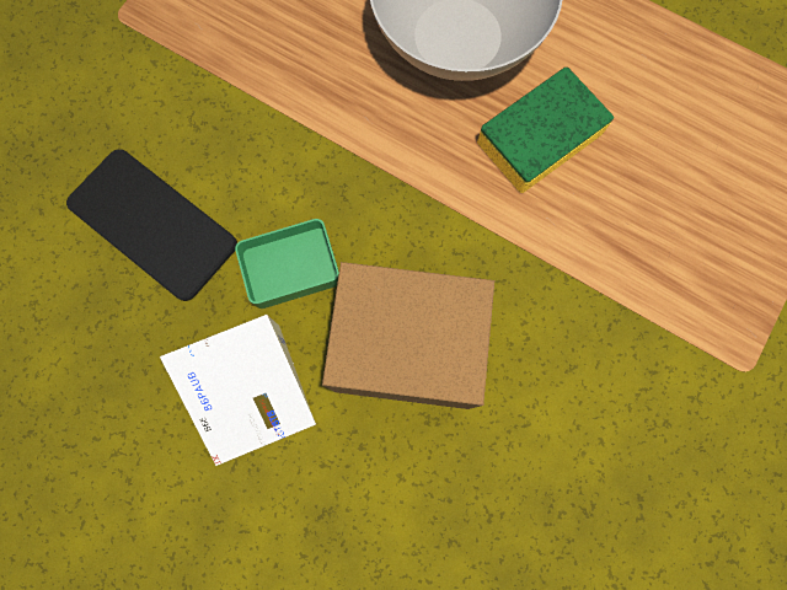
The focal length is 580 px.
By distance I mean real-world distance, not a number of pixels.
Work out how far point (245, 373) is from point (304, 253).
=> 121 mm
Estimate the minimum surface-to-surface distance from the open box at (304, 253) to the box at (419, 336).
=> 11 mm
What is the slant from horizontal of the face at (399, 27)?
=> 51°
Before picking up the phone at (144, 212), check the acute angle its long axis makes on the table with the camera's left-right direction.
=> 38°
